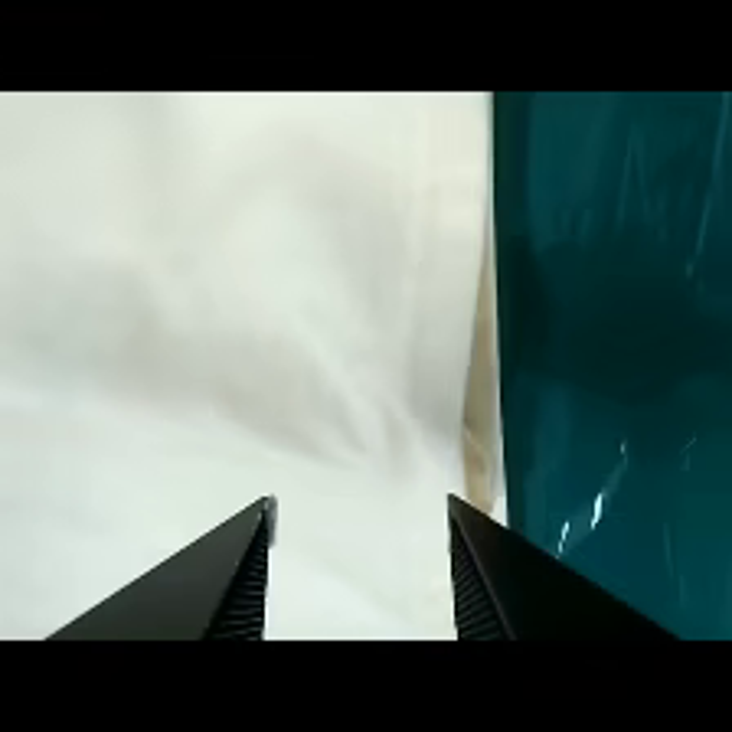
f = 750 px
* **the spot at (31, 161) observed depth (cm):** 21.3
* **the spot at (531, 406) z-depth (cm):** 19.9
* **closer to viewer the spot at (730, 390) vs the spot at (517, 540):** spot at (517, 540)
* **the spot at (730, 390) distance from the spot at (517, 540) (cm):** 7.9
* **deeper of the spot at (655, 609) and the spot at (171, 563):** spot at (655, 609)
